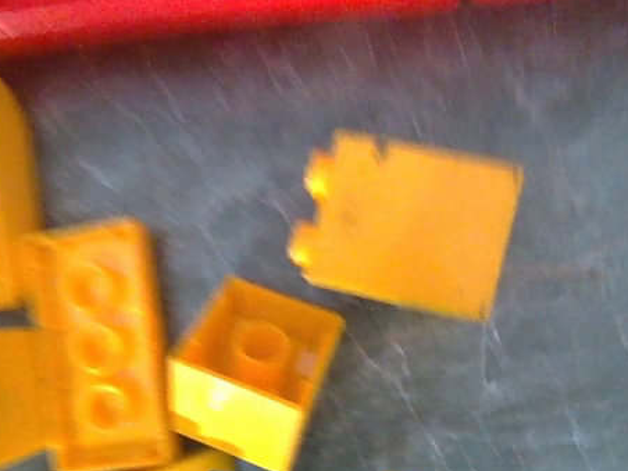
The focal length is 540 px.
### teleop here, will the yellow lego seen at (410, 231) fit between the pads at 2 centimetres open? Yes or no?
no

